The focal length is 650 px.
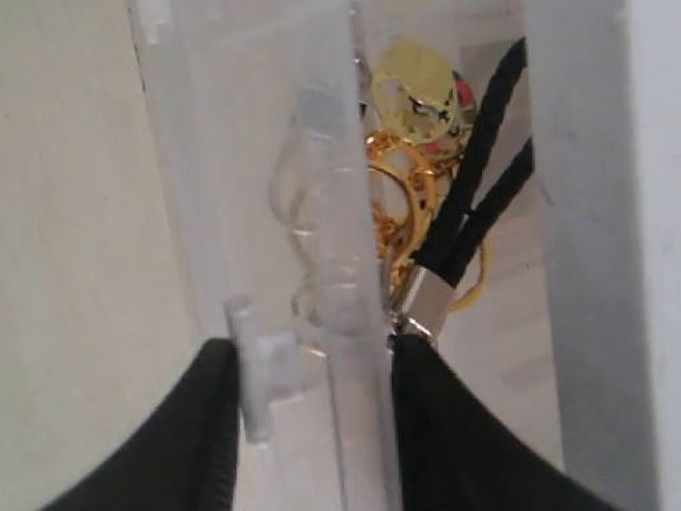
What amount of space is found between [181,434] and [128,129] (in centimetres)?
22.9

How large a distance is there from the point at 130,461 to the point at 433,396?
42 millimetres

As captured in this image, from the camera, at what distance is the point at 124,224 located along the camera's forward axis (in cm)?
29.1

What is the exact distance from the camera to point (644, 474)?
3.99 inches

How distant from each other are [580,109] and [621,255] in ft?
0.069

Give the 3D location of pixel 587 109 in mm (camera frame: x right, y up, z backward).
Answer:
(34, 20, -91)

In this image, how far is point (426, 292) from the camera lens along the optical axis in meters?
0.159

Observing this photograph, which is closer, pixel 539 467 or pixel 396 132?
pixel 539 467

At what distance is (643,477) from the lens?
101 mm

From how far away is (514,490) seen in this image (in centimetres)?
7.4

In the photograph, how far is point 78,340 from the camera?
28.9cm

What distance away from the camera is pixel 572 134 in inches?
3.72

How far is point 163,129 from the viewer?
293 millimetres

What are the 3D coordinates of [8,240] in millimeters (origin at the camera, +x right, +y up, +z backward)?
(-138, 6, -269)

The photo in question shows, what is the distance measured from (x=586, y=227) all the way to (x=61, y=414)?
10.25 inches

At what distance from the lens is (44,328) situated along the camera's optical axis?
281 millimetres

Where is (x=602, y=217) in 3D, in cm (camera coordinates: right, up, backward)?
(3.7, 0.6, -9.4)

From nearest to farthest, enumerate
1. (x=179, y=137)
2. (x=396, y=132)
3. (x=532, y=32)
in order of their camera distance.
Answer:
(x=532, y=32) → (x=396, y=132) → (x=179, y=137)

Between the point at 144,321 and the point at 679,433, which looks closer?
the point at 679,433

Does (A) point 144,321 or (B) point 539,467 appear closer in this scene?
(B) point 539,467

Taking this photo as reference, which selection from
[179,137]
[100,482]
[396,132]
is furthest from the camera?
[179,137]

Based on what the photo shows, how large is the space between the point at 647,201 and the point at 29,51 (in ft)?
0.828
